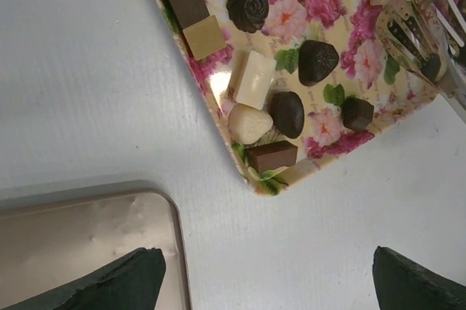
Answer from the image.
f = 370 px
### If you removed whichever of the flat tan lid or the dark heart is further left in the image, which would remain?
The dark heart.

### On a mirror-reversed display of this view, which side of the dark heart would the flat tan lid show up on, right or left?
Right.

